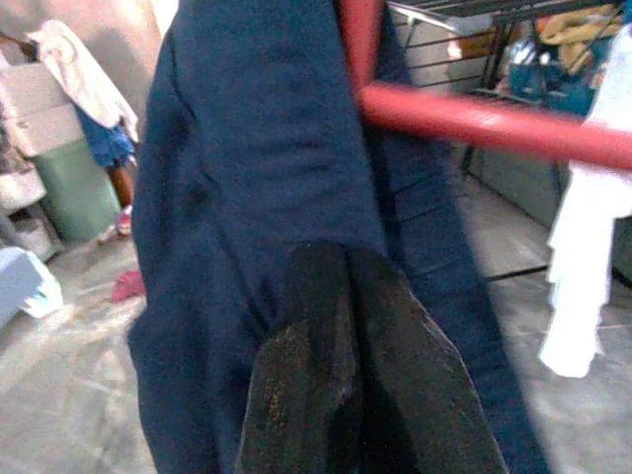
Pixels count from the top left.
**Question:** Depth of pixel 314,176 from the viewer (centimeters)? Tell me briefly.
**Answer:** Maybe 9.4cm.

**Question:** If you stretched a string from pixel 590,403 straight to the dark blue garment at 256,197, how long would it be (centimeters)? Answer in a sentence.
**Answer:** I'd say 107.4cm.

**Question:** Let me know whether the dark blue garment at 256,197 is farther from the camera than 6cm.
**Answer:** Yes.

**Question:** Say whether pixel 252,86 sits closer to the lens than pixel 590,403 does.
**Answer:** Yes.

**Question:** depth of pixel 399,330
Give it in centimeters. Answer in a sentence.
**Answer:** It's roughly 6.4cm from the lens.

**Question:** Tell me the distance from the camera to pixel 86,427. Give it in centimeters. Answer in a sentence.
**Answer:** I'd estimate 107.0cm.

